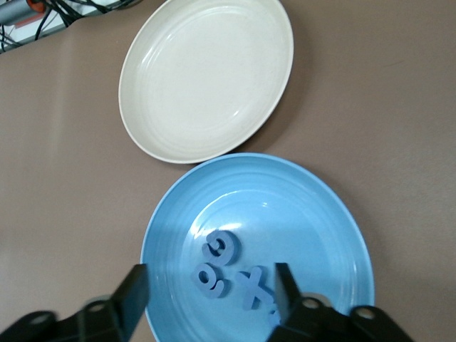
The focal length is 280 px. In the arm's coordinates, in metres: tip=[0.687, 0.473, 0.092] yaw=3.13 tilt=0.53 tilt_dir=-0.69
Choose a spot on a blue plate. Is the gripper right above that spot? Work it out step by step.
Blue plate: pixel (313, 214)
Going straight down, the gripper lands at: (256, 258)
Offset right in the picture ≈ 0.051 m
Offset up in the picture ≈ 0.036 m
Picture right, in the arm's axes = (cos(yaw), sin(yaw)) = (cos(3.13), sin(3.13)) = (-1.000, 0.012)
Picture up, in the arm's axes = (-sin(yaw), cos(yaw)) = (-0.012, -1.000)
Move = offset right × picture right + offset up × picture up = 0.051 × (-1.000, 0.012) + 0.036 × (-0.012, -1.000) = (-0.051, -0.035) m
Target = tip + move = (0.687, 0.473) + (-0.051, -0.035) = (0.636, 0.438) m
Distance to move = √((-0.051)² + (-0.035)²) = 0.062 m
Lined up (within 0.02 m)? 0.062 ≥ 0.02, so no
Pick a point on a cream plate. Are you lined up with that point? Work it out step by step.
Cream plate: pixel (164, 100)
Going straight down, the gripper lands at: (256, 258)
Offset right in the picture ≈ -0.103 m
Offset up in the picture ≈ 0.169 m
Picture right, in the arm's axes = (cos(yaw), sin(yaw)) = (cos(3.13), sin(3.13)) = (-1.000, 0.012)
Picture up, in the arm's axes = (-sin(yaw), cos(yaw)) = (-0.012, -1.000)
Move = offset right × picture right + offset up × picture up = -0.103 × (-1.000, 0.012) + 0.169 × (-0.012, -1.000) = (0.101, -0.170) m
Target = tip + move = (0.687, 0.473) + (0.101, -0.170) = (0.788, 0.303) m
Distance to move = √(0.101² + (-0.170)²) = 0.198 m
Lined up (within 0.02 m)? 0.198 ≥ 0.02, so no
